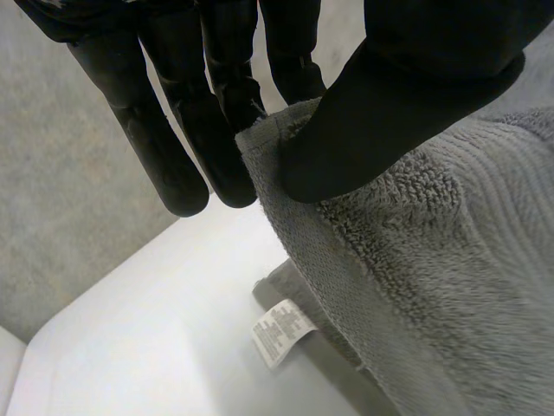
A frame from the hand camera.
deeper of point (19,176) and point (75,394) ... Point (19,176)
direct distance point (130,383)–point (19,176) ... 37.0 cm
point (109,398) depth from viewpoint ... 33.6 cm
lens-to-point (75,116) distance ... 52.6 cm
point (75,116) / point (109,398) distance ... 41.1 cm
